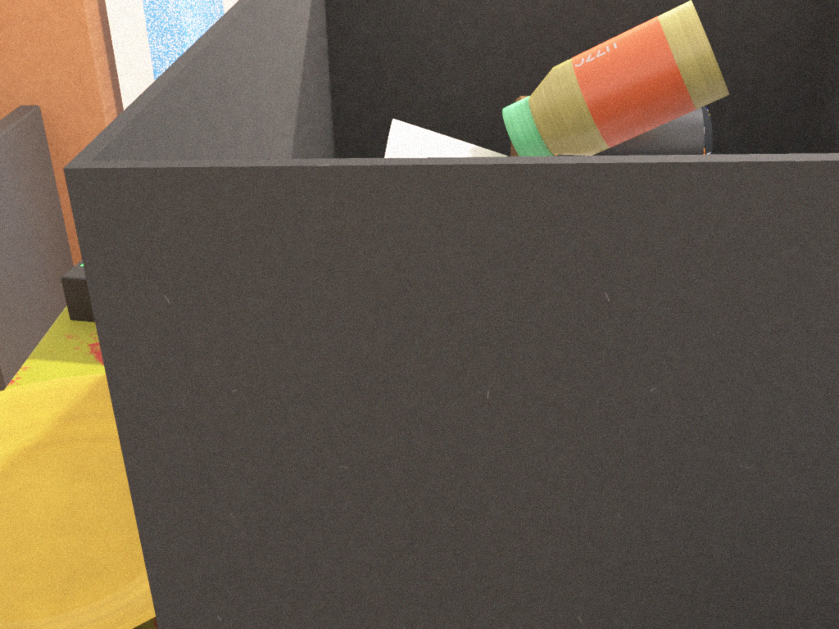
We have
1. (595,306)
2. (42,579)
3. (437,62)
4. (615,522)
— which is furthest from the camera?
(437,62)

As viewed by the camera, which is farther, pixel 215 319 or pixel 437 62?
pixel 437 62

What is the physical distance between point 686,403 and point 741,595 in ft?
0.195

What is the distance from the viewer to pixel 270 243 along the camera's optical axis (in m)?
0.190

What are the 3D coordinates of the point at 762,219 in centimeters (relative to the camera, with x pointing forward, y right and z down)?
(18.5, 6.7, -1.8)

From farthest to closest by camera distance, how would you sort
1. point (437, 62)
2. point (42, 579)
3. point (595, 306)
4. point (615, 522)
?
1. point (437, 62)
2. point (42, 579)
3. point (615, 522)
4. point (595, 306)

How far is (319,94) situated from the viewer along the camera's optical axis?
1.725 feet

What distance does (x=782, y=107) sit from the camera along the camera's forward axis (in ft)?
1.881

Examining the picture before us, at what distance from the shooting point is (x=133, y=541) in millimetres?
407

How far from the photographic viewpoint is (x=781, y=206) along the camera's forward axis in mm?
184

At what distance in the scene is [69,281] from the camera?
57.9 cm

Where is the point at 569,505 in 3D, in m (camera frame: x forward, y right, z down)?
(0.220, 0.035, 0.044)

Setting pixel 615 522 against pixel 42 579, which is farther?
pixel 42 579

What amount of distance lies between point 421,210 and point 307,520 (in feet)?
0.273

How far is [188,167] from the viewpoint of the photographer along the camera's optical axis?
0.599 ft

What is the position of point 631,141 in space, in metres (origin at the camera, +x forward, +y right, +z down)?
(0.490, 0.109, -0.090)

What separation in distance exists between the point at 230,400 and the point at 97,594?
215 millimetres

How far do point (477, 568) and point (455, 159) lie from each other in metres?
0.103

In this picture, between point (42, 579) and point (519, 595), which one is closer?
point (519, 595)

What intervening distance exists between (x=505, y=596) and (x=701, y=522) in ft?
0.167

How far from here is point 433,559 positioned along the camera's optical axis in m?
0.228

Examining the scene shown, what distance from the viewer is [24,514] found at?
424 mm

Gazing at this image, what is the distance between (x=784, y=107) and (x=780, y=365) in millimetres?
422
